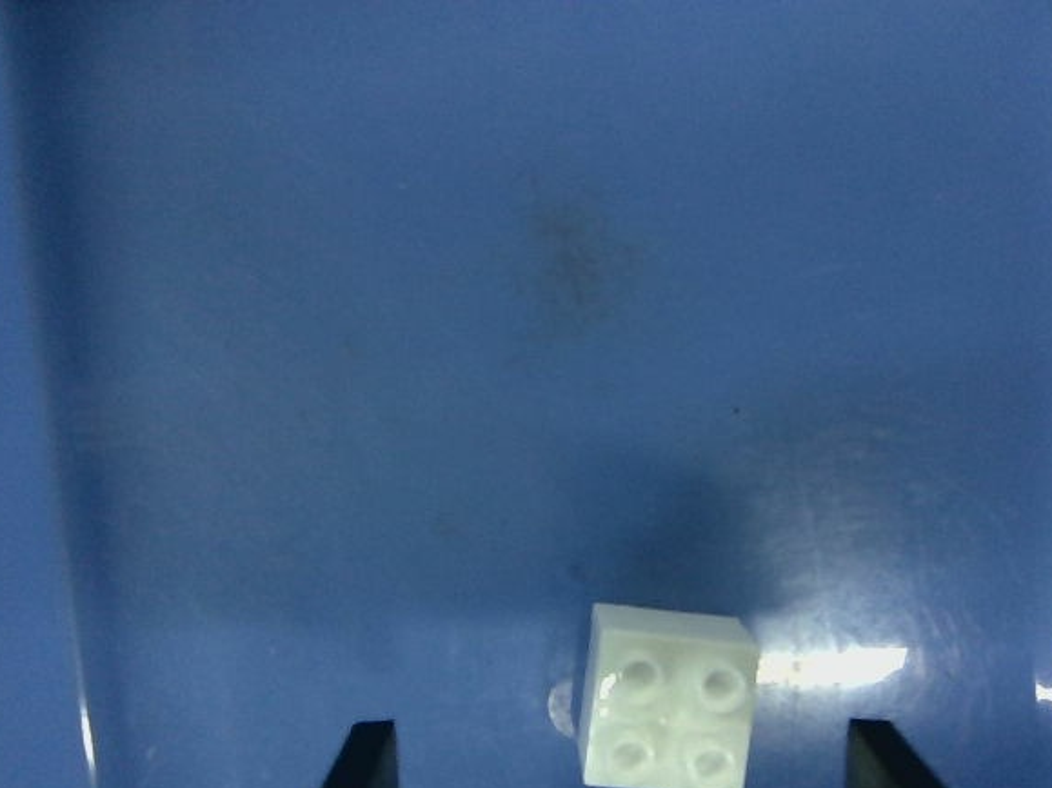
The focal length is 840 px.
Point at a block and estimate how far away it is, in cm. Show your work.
Location: (667, 699)
Edge pixels: (584, 693), (750, 711)
Apparent span = sqrt((750 - 584)^2 + (711 - 693)^2) = 167 px
Real span: about 3.3 cm
Distance = focal length * real span / apparent span = 840 * 3.3 / 167 = 16.6 cm
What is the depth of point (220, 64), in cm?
17.1
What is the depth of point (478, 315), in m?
0.177
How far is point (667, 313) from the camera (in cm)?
17.8
